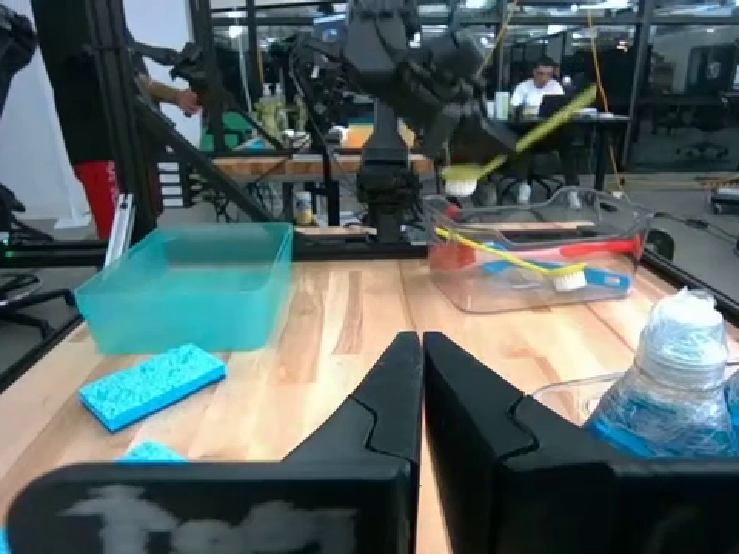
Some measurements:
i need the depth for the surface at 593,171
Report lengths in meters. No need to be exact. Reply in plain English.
About 4.3 m from the camera.
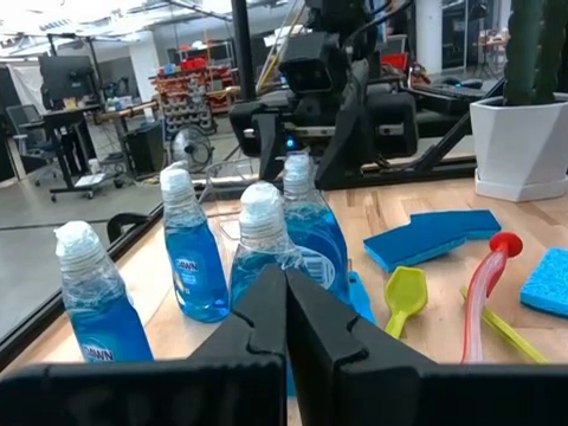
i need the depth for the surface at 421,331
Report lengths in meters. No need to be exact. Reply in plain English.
About 0.4 m from the camera.
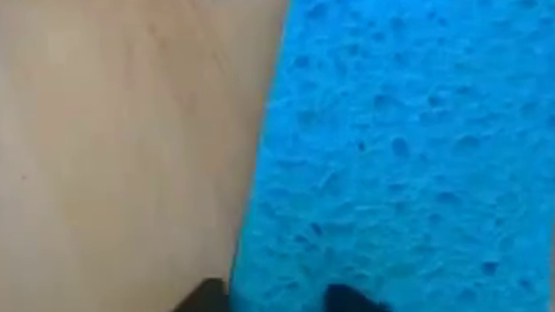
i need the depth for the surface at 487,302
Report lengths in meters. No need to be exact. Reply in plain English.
About 0.1 m from the camera.
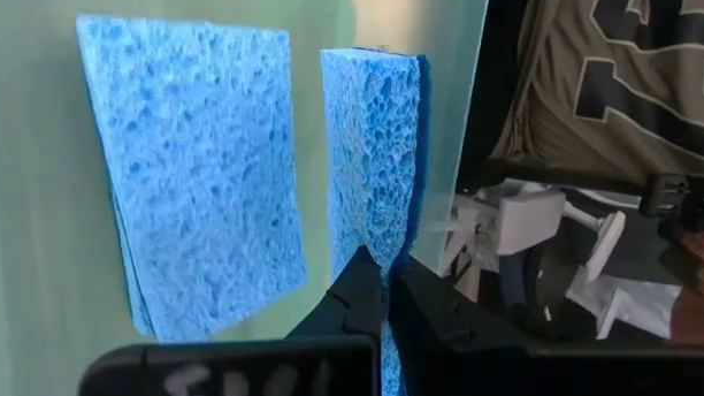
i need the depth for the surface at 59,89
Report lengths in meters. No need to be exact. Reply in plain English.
About 0.1 m from the camera.
